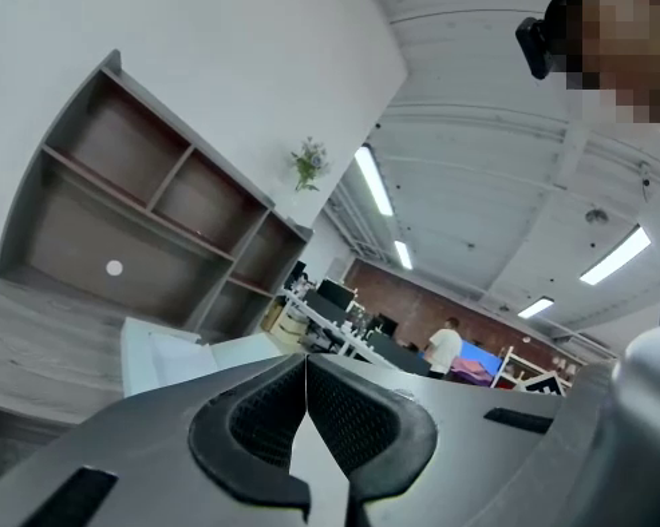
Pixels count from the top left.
Estimate, in the real 3D scene, the distance from the point at column 325, row 269 to the point at column 478, row 296. Answer: approx 396 cm
Estimate, in the real 3D scene, the distance from the point at column 447, row 126 to the point at column 463, row 298. Answer: approx 476 cm
Estimate, in the real 3D scene, the distance from the point at column 189, row 266 to the point at column 351, row 349. Answer: approx 306 cm
